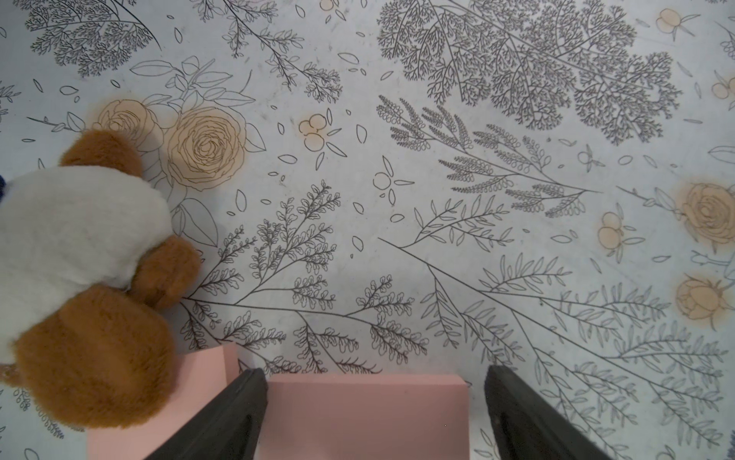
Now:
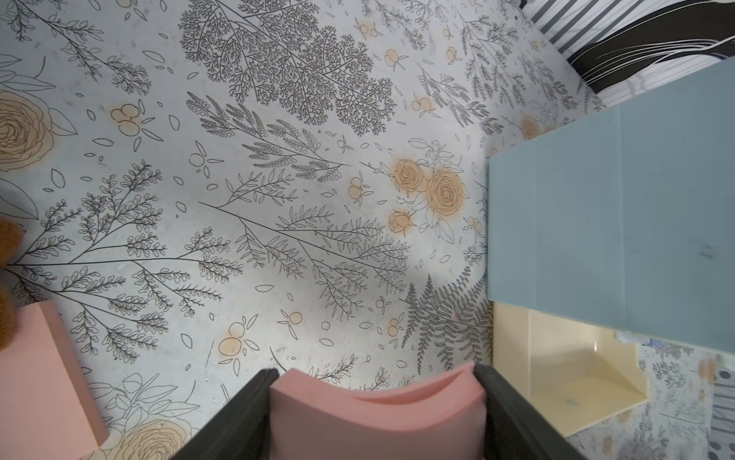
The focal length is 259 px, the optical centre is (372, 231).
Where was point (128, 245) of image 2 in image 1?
[294, 289]
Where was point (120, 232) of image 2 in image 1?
[288, 270]
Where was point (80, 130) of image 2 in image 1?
[269, 146]
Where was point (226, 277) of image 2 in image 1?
[404, 356]
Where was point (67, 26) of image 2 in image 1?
[274, 38]
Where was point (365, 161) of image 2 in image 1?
[626, 185]
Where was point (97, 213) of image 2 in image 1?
[269, 244]
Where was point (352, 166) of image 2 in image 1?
[604, 194]
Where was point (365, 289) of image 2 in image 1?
[634, 424]
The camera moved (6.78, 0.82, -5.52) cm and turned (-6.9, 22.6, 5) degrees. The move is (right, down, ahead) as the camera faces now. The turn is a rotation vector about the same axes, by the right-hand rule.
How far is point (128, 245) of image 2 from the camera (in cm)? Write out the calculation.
In image 1: (294, 289)
Lens distortion: small
Without the rotation = (294, 289) rotated by (6.9, -22.6, -5) degrees = (169, 279)
Disparity in x = 169 - 128 = 41 px
Pixels from centre = 169 - 372 = -203 px
Depth = (focal length × move right - pixels from centre × move ahead) / disparity = (259 × 6.78 - (-203) × (-5.52)) / 41 = (1756.02 - 1120.56) / 41 = 635.46 / 41 = 15.5 cm
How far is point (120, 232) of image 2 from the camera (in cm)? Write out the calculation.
In image 1: (288, 270)
Lens distortion: small
Without the rotation = (288, 270) rotated by (6.9, -22.6, -5) degrees = (157, 258)
Disparity in x = 157 - 120 = 37 px
Pixels from centre = 157 - 372 = -215 px
Depth = (focal length × move right - pixels from centre × move ahead) / disparity = (259 × 6.78 - (-215) × (-5.52)) / 37 = (1756.02 - 1186.8) / 37 = 569.22 / 37 = 15.4 cm
